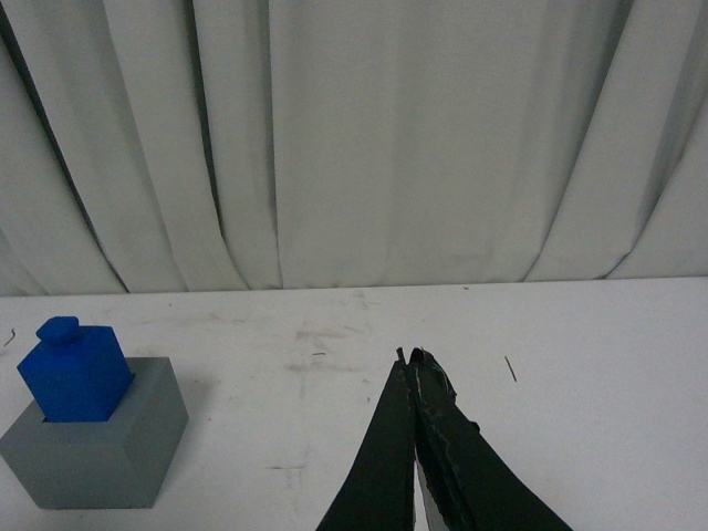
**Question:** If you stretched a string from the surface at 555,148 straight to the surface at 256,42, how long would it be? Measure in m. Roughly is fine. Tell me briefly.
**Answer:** Measured in 3D, the distance from the surface at 555,148 to the surface at 256,42 is 0.34 m.

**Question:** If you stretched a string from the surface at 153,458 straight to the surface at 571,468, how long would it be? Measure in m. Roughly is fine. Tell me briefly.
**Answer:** Measured in 3D, the distance from the surface at 153,458 to the surface at 571,468 is 0.34 m.

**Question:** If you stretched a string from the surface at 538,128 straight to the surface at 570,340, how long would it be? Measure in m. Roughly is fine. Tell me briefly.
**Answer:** Measured in 3D, the distance from the surface at 538,128 to the surface at 570,340 is 0.24 m.

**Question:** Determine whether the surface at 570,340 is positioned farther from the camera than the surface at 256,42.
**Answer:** yes

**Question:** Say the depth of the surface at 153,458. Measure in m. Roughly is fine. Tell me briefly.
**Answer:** The surface at 153,458 is at a depth of 0.34 m.

